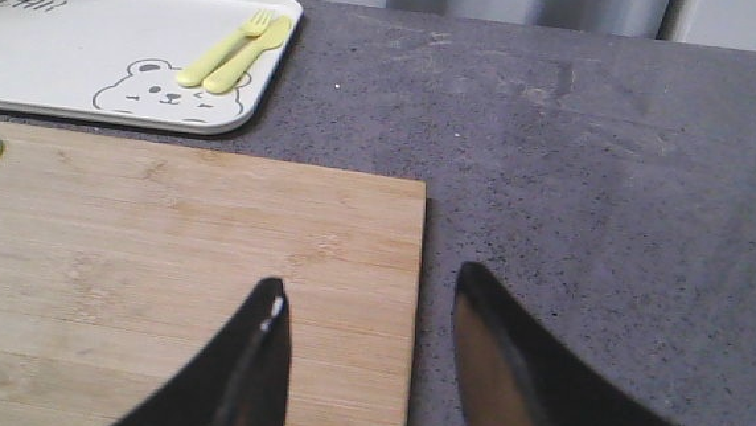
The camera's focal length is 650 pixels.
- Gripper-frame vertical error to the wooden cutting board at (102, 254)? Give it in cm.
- Down 11.0 cm.
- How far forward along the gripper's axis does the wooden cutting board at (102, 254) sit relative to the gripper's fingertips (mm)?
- 209 mm.
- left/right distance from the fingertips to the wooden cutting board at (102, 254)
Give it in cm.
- Left 14.5 cm.
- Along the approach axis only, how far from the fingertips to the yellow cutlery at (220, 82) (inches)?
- 16.3 in.
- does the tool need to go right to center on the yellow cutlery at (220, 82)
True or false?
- False.
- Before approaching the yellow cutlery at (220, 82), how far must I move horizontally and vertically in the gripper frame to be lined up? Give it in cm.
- Left 12.4 cm; down 7.1 cm.
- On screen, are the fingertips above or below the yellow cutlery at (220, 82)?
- Below.
